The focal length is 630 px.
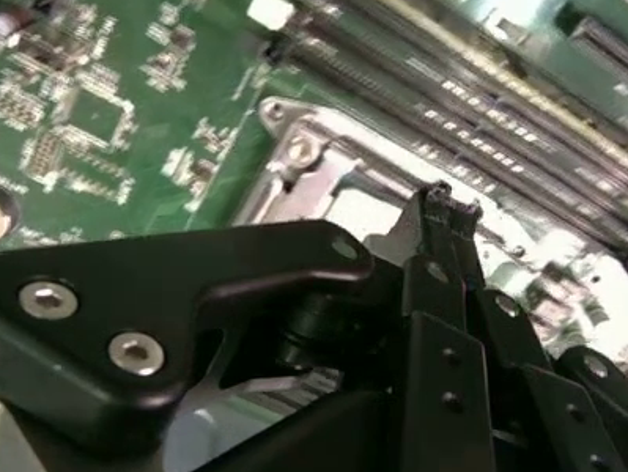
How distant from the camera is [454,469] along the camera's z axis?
0.07m

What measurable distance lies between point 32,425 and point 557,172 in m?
0.17

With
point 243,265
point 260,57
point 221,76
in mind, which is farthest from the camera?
point 221,76

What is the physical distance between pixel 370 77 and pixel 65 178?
0.10 m

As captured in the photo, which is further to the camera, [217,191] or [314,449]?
[217,191]

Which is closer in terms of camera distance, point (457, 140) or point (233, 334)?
point (233, 334)

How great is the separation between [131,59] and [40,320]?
130 mm

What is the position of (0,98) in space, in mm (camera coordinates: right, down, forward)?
(-92, -40, 196)

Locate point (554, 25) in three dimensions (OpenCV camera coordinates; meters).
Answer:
(0.068, -0.060, 0.172)

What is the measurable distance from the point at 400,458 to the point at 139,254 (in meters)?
0.05

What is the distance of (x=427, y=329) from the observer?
9.6cm

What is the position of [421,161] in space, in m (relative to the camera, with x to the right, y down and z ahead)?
(0.034, -0.023, 0.195)

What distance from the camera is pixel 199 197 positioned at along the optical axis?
0.21m

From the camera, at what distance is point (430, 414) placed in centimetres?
7.8

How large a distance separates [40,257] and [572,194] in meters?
0.16

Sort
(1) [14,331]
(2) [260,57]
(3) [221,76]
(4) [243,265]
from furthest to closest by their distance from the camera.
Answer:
(3) [221,76], (2) [260,57], (4) [243,265], (1) [14,331]

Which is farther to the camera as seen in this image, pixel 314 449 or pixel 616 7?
pixel 616 7

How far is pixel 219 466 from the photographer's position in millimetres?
71

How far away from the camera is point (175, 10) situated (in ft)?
0.59

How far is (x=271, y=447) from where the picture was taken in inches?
2.96

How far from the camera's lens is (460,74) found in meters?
0.18

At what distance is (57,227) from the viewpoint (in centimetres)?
21.8

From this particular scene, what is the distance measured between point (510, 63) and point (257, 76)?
0.07m
